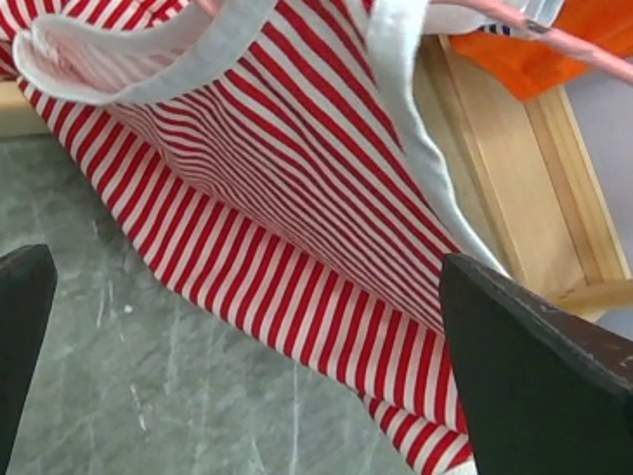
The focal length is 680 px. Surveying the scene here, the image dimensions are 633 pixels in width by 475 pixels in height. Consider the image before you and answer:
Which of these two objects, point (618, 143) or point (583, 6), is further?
point (618, 143)

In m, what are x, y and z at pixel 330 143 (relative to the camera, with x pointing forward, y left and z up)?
(0.209, -0.004, 0.029)

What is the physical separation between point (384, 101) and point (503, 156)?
0.617 m

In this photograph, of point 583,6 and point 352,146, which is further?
point 583,6

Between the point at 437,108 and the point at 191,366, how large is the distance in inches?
13.63

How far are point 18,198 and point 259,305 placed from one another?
0.174 m

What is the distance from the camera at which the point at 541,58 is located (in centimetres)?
51.6

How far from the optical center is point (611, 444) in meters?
0.077

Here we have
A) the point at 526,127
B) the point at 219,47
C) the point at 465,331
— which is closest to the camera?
the point at 465,331

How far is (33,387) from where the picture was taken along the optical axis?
379mm

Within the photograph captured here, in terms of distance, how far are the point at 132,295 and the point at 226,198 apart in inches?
5.86

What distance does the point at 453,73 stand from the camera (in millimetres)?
639

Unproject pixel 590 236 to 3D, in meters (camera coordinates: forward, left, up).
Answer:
(0.811, -0.317, 0.002)

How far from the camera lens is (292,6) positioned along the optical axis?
171 millimetres

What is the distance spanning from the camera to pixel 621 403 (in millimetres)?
75

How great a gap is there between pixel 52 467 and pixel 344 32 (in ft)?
1.040

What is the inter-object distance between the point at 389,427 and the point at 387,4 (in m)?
0.244

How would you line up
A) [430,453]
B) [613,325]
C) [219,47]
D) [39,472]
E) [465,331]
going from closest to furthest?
[465,331] < [219,47] < [430,453] < [39,472] < [613,325]

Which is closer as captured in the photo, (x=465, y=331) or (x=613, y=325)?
(x=465, y=331)

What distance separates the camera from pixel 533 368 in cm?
9.9

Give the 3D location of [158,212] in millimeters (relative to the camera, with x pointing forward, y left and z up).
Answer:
(350, 83, 13)

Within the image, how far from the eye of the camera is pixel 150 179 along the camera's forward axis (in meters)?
0.348

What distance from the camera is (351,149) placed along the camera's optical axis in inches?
8.09
